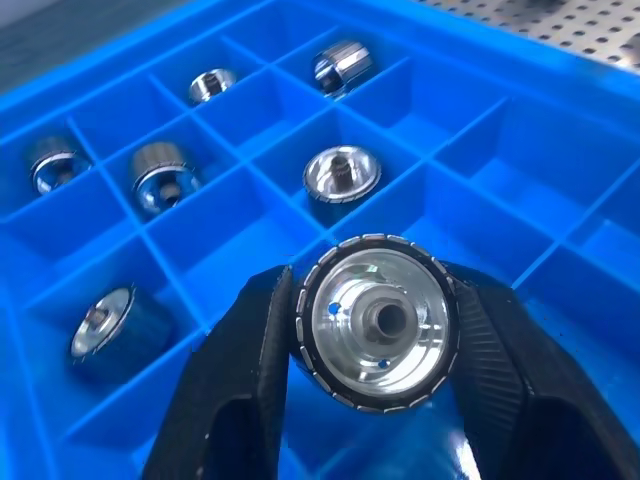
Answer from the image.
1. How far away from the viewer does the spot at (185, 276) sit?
About 18.4 cm.
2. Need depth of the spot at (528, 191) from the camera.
About 17.8 cm.
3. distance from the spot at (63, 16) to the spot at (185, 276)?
About 45.0 cm.
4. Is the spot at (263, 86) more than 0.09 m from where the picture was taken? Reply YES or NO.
YES.
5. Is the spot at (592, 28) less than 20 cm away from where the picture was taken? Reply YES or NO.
NO.
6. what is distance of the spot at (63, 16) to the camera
About 44.6 cm.
